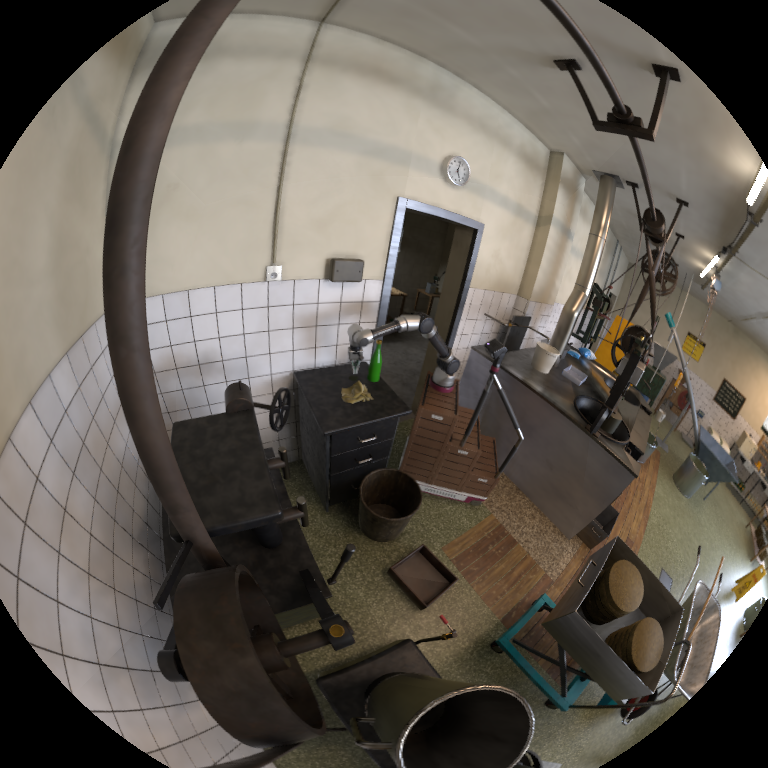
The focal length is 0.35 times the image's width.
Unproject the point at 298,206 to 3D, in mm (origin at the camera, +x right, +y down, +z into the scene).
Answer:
(-446, -926, 1118)

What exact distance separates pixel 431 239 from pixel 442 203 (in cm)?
377.7

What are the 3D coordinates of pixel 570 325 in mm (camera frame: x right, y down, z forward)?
(1935, -607, 2233)

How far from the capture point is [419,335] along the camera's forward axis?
5.000m

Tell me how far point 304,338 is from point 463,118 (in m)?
1.940

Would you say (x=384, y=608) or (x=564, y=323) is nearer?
(x=384, y=608)

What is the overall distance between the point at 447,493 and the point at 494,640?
1.237 meters

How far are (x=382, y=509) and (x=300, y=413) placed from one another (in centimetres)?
95.8

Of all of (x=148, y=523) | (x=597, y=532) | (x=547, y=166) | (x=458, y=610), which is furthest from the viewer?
(x=547, y=166)

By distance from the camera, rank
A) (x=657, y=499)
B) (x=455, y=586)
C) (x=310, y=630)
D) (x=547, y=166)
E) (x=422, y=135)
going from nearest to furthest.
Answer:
(x=310, y=630)
(x=422, y=135)
(x=455, y=586)
(x=547, y=166)
(x=657, y=499)

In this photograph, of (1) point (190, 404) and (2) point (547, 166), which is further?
(2) point (547, 166)

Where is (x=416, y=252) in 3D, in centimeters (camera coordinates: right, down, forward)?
(65.0, -262.8, 482.8)

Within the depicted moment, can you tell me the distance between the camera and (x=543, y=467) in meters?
1.951

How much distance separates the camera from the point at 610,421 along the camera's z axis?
1.583 metres

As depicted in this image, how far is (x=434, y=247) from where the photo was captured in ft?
16.248

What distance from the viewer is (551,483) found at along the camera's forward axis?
1.881 meters

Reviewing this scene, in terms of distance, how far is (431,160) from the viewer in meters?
1.261

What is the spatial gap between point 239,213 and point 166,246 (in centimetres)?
40.9

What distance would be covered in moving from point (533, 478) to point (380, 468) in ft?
4.751

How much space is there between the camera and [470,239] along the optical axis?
72.39 inches

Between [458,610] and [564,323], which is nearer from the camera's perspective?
[458,610]

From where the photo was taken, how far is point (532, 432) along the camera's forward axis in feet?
6.664

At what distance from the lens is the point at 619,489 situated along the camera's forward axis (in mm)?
1321
